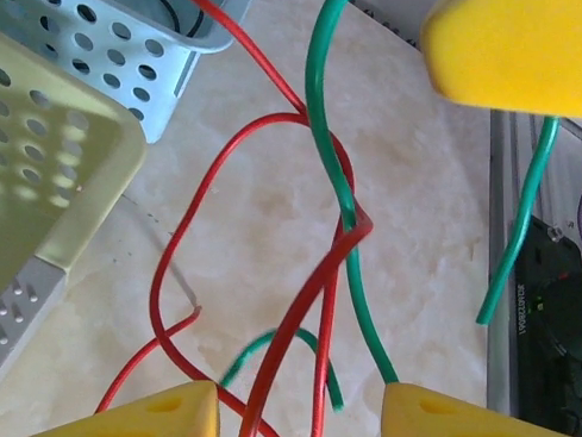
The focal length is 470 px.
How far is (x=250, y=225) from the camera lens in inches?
10.71

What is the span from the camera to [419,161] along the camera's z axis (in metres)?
0.379

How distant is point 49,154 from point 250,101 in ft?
0.526

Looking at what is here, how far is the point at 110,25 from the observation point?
0.200 meters

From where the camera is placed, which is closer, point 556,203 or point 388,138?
point 388,138

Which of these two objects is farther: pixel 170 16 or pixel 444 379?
pixel 170 16

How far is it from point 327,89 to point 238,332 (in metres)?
0.216

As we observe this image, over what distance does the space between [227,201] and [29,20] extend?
0.128 meters

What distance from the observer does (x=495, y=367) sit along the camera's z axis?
0.305 metres

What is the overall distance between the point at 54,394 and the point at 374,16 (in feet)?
1.620

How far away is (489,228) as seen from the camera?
1.237 feet

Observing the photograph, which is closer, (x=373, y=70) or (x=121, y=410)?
(x=121, y=410)

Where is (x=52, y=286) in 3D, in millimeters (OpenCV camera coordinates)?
(-65, 19, 128)

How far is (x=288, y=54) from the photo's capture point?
370mm

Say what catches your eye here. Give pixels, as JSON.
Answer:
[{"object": "red cable", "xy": [327, 317]}]

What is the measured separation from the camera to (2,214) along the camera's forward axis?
0.687ft

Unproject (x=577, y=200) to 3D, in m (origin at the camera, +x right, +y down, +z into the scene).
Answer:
(0.287, -0.018, 0.461)

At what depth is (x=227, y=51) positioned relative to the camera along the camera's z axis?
1.110 feet
